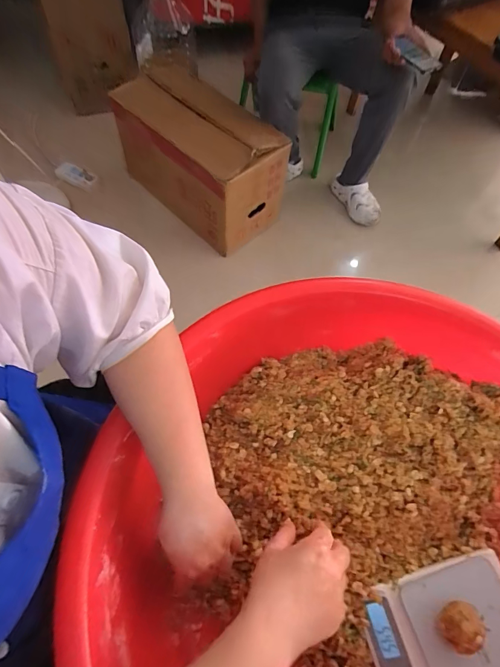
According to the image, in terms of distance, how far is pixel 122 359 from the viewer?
38.9 cm

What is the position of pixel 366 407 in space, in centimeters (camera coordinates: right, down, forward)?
(16.5, 10.5, 52.6)

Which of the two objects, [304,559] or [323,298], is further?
[323,298]

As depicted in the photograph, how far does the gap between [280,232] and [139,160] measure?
0.644m

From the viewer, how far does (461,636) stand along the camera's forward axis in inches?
15.80

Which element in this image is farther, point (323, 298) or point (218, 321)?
point (323, 298)

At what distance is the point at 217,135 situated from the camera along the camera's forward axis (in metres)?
1.272

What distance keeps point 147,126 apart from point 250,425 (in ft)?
3.902

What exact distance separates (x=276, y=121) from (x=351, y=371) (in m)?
1.161

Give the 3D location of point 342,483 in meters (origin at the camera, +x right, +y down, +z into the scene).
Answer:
(0.122, 0.198, 0.490)

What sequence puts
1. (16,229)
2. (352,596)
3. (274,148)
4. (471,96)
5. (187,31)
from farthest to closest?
(471,96)
(187,31)
(274,148)
(352,596)
(16,229)

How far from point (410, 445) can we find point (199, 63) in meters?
2.239

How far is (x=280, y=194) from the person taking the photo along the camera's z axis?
1310 mm

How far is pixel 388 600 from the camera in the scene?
1.491 feet

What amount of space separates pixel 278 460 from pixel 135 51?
1970mm

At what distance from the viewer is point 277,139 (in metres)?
1.229

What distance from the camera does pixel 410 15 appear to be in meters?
1.202

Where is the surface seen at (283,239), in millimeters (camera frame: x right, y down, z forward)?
(148, -416, 1647)

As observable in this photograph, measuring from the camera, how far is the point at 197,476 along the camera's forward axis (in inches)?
15.94

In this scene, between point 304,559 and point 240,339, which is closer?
point 304,559

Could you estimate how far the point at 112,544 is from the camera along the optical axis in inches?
15.10

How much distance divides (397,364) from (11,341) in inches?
18.94

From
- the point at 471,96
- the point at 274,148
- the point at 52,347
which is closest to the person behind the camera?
the point at 52,347
